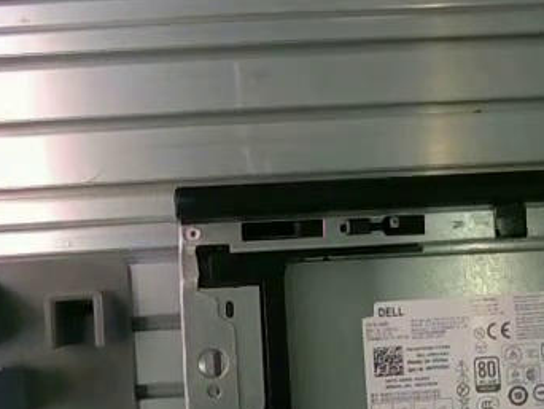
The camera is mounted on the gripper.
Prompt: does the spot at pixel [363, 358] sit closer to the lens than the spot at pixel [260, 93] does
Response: Yes.

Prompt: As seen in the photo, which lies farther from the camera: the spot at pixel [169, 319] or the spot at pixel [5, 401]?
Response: The spot at pixel [169, 319].

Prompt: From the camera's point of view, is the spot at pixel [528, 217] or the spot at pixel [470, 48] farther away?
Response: The spot at pixel [470, 48].

